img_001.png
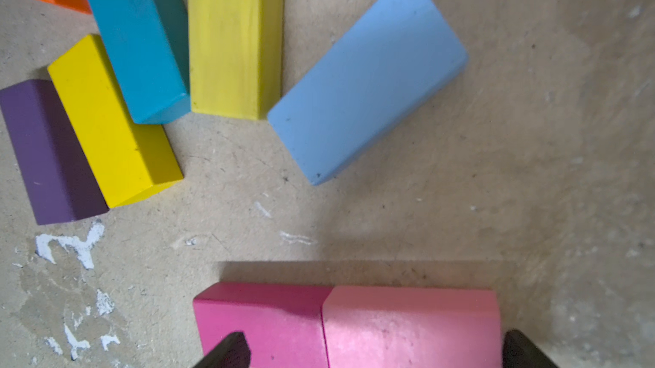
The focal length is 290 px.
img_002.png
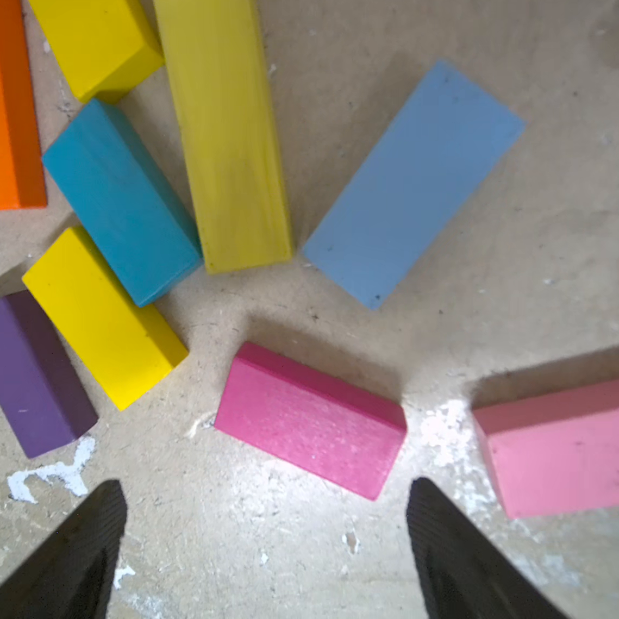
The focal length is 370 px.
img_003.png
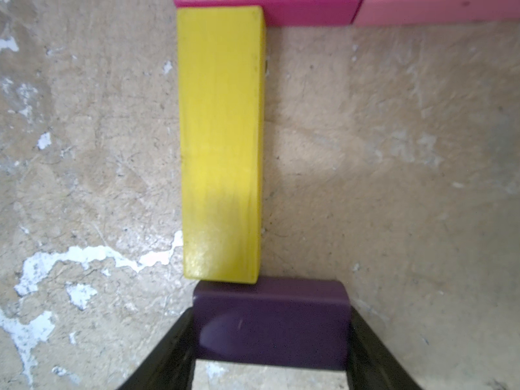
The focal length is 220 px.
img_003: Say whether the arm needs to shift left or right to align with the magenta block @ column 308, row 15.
Hmm, right.
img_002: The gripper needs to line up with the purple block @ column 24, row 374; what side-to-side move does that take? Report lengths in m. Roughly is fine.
0.10 m to the left or so.
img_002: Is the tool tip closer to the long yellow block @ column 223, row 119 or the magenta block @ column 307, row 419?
My pick is the magenta block.
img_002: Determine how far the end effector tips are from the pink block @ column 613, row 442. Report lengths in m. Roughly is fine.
Around 0.10 m, I'd say.
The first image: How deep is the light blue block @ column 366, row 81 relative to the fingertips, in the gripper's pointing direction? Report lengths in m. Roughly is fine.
About 0.03 m, forward only.
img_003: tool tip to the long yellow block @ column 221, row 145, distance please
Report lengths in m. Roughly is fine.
approx 0.07 m
